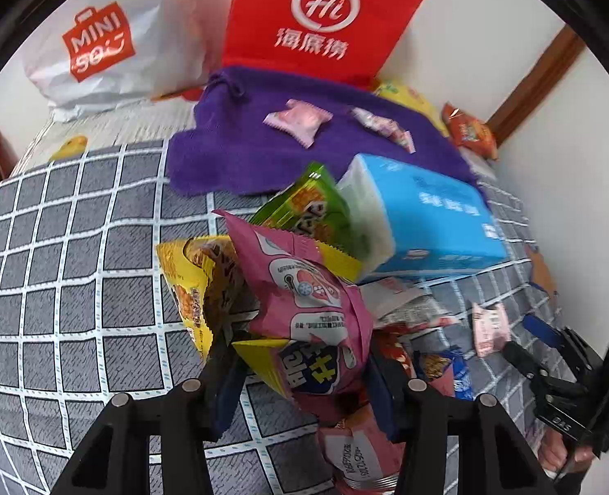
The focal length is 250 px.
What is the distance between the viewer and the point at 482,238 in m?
0.179

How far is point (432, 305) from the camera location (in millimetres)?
159

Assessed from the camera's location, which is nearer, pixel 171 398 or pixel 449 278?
pixel 171 398

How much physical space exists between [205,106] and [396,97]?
318mm

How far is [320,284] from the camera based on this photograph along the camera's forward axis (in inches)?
3.99

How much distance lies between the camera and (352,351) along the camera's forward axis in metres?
0.092

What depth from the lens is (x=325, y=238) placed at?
16.1 centimetres

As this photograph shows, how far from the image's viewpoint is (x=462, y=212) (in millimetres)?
181

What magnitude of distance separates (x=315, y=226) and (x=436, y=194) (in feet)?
0.343

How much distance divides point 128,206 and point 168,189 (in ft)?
0.115

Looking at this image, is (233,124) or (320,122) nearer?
(233,124)

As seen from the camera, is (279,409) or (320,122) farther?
(320,122)

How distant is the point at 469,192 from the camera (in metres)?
0.207

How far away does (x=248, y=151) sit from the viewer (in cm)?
17.0

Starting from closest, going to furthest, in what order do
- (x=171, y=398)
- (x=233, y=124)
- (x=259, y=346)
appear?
(x=171, y=398), (x=259, y=346), (x=233, y=124)

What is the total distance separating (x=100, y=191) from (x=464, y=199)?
316 mm

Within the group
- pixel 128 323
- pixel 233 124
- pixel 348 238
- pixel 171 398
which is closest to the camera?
pixel 171 398

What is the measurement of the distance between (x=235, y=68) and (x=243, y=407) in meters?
0.363

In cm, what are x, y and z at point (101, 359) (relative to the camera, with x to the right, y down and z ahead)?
(-12.2, 6.3, 10.3)

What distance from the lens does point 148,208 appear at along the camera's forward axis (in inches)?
6.42

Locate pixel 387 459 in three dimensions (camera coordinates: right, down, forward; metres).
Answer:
(0.039, 0.096, 0.081)

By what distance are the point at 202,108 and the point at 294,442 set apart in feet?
0.898

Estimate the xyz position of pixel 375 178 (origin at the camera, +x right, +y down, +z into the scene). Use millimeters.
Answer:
(49, -48, 165)
